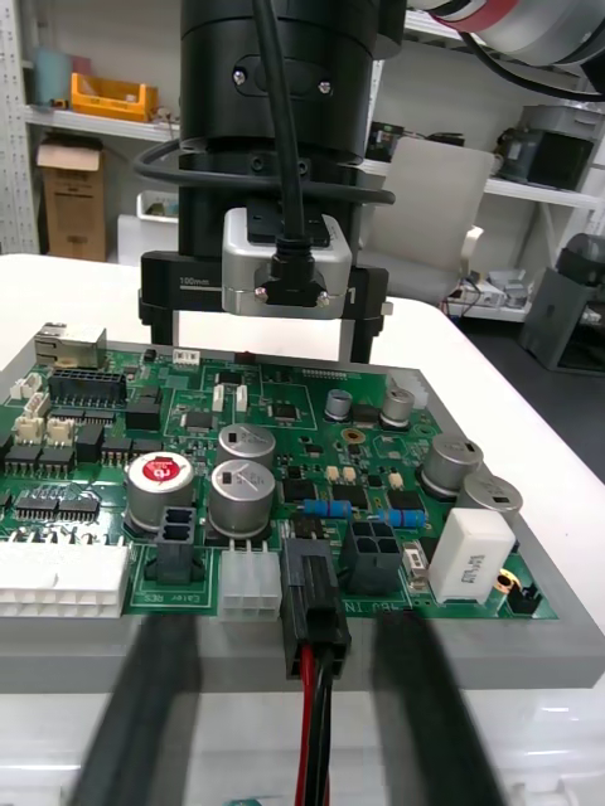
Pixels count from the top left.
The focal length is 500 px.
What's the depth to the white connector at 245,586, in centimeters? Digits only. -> 11.3
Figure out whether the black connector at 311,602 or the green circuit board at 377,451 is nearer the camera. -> black connector
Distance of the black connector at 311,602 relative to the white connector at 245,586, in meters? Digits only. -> 0.016
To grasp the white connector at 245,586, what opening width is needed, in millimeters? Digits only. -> 14
